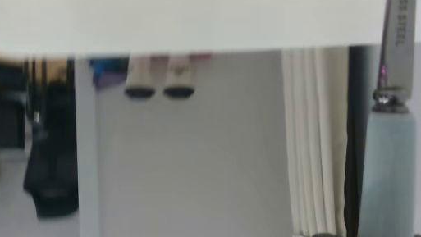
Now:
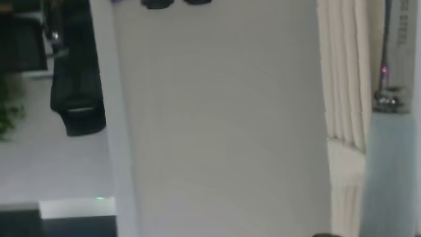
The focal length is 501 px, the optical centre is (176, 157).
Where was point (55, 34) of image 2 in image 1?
[37, 116]
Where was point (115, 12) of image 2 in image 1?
[98, 99]
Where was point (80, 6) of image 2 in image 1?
[65, 91]
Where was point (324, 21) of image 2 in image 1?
[294, 122]
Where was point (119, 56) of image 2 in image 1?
[98, 140]
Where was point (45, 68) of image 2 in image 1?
[22, 149]
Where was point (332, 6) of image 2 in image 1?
[302, 109]
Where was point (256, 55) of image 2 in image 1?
[230, 149]
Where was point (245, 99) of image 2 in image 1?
[218, 190]
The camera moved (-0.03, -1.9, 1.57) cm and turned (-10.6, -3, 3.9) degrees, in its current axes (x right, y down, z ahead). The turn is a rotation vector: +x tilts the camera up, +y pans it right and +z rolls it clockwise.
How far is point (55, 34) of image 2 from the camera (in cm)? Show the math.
In image 1: (37, 116)
Lens distortion: small
Corrected for the turn = (37, 116) rotated by (10.6, 3, -3.9) degrees = (55, 30)
Parallax in y = 30 - 34 = -4 px, too small to triangulate
Depth ≈ 331.4 cm
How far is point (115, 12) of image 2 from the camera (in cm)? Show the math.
In image 1: (98, 99)
Lens distortion: small
Corrected for the turn = (98, 99) rotated by (10.6, 3, -3.9) degrees = (115, 8)
Parallax in y = 8 - 12 = -4 px, too small to triangulate
Depth ≈ 158.6 cm
